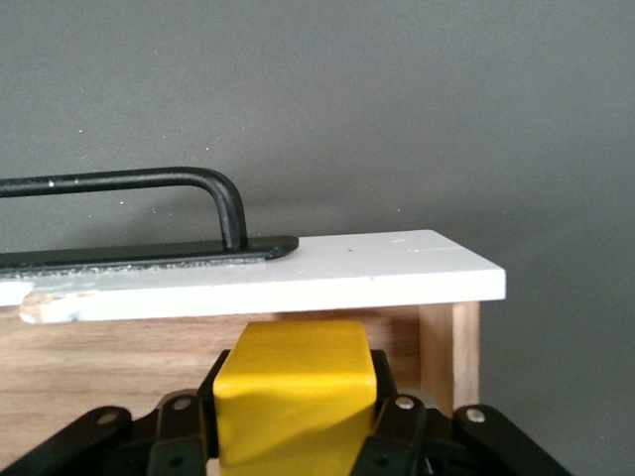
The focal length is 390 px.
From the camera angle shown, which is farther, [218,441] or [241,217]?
[241,217]

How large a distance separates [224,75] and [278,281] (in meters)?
0.21

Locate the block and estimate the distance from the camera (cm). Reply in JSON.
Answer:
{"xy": [297, 398], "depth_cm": 11.1}

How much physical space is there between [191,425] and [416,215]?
0.22 metres

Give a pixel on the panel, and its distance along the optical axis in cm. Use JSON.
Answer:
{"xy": [298, 273], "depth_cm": 12.3}

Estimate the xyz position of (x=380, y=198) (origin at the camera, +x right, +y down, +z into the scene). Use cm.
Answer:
(4.5, -3.0, 28.6)

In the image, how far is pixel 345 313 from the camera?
0.17 m

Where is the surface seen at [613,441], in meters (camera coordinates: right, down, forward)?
(0.253, 0.175, 0.329)

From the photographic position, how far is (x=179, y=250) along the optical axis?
0.475 ft

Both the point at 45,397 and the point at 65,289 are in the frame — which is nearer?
the point at 65,289

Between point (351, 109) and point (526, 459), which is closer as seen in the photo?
point (526, 459)

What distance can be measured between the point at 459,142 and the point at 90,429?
0.27 metres

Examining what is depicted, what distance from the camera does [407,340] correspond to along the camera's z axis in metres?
0.17

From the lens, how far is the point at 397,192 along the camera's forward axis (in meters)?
0.29

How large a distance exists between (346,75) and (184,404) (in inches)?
9.19

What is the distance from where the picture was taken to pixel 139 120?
27.1 cm

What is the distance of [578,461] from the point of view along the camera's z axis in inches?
13.07

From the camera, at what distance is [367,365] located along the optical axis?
0.12 m

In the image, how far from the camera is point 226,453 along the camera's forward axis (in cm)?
11.4
